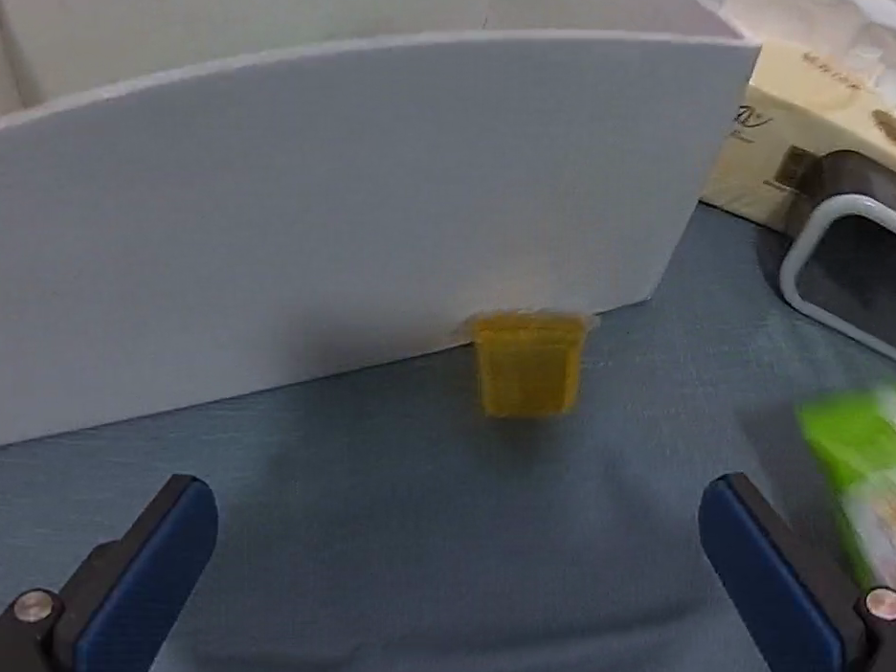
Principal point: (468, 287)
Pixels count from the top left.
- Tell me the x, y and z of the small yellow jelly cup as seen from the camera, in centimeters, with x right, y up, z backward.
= 1.9, -1.8, -17.6
